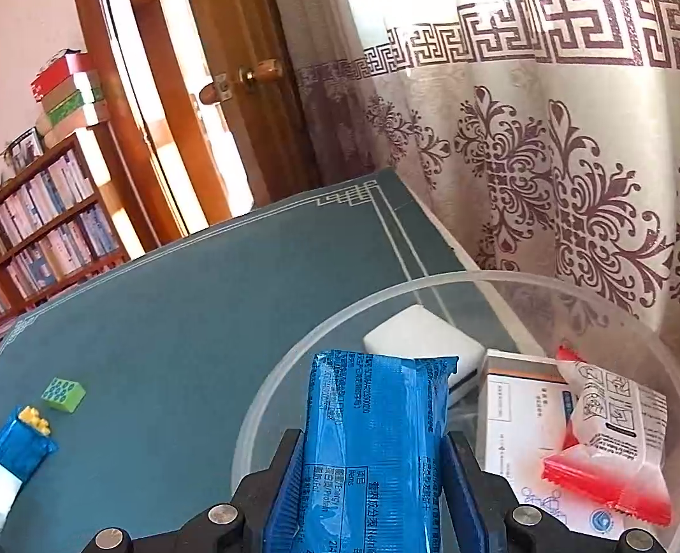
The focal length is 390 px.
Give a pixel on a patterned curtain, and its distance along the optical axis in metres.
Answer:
[659, 192], 0.132 metres

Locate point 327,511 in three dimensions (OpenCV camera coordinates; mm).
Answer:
(-4, 61, 90)

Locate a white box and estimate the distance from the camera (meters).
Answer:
[525, 435], 0.141 meters

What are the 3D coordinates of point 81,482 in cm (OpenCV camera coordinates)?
(-20.5, 14.6, 22.3)

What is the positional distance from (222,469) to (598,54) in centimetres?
29.1

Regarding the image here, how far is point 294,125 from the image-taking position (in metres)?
0.96

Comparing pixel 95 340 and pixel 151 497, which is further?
pixel 95 340

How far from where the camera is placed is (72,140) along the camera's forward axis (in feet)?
3.73

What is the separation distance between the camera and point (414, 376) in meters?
0.12

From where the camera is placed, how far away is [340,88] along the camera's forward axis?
93.3 cm

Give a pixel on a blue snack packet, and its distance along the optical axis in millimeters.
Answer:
[372, 479], 95 millimeters

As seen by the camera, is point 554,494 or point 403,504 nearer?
point 403,504

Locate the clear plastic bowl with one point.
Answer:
(270,409)

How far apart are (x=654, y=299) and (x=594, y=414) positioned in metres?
0.09

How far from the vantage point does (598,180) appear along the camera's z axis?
158 millimetres

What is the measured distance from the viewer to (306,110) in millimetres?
986

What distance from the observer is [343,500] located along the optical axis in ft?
0.30

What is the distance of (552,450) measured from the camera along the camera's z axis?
132mm

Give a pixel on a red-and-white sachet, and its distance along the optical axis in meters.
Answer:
(608, 441), 0.100 meters

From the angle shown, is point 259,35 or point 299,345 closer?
point 299,345

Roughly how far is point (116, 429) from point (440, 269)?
298mm

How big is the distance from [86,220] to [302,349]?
1538 mm
